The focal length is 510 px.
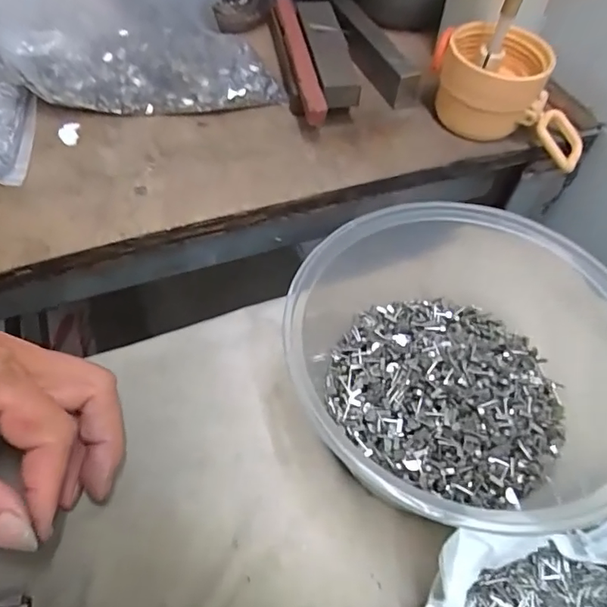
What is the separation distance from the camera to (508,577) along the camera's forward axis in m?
0.205

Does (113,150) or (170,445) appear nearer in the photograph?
(170,445)

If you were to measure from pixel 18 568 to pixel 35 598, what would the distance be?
0.014m

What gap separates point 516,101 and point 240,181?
0.174 m

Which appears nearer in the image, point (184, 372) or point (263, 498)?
point (263, 498)

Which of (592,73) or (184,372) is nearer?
(184,372)

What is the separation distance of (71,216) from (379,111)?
21.1 centimetres

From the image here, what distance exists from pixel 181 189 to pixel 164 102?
0.256 feet

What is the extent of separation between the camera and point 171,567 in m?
0.207

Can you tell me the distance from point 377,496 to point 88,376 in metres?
0.136

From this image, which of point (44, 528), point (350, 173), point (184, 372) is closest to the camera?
point (44, 528)

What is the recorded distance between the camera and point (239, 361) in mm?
263

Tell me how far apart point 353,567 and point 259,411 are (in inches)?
3.13

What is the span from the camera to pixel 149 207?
0.285 meters

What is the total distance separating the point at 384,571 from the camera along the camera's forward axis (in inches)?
8.12

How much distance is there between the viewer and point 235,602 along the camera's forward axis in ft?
0.646

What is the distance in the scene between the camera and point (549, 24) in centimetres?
33.6

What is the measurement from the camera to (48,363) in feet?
0.669

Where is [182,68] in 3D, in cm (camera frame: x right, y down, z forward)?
(-8.0, -15.6, 33.5)

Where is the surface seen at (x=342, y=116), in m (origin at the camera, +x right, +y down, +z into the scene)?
(0.026, -0.125, 0.338)

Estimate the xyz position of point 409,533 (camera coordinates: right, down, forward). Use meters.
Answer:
(0.046, 0.101, 0.220)

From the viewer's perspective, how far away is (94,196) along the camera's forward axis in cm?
28.7

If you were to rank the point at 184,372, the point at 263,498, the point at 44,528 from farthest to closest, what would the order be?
1. the point at 184,372
2. the point at 263,498
3. the point at 44,528
